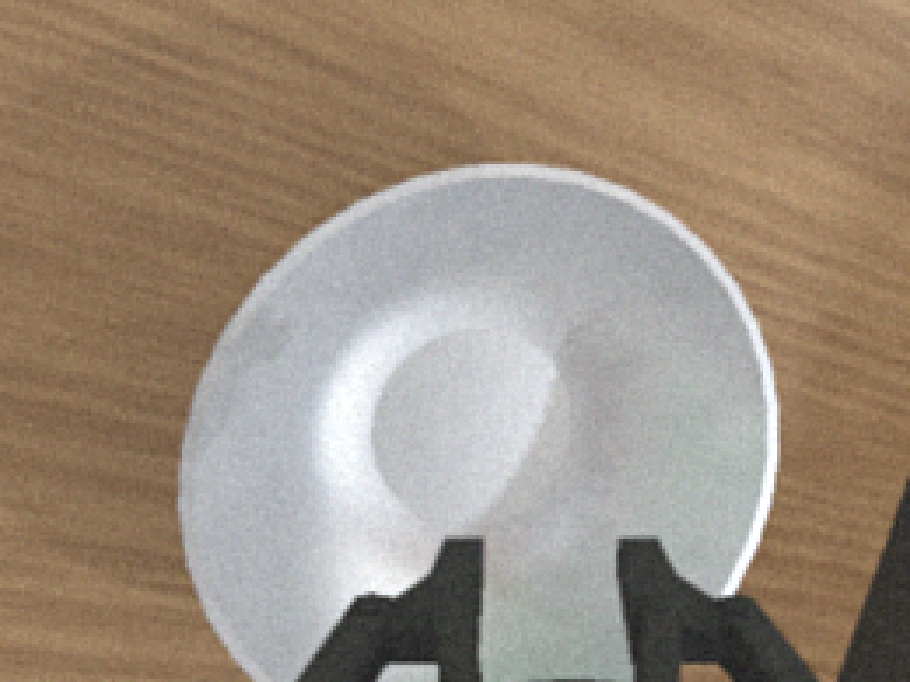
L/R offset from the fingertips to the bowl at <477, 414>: Left: 21 mm.
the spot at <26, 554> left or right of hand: Left.
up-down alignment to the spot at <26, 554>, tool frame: Down: 32 mm.
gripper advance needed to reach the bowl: 79 mm.
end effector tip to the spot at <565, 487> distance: 90 mm.
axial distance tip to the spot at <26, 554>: 37 mm.
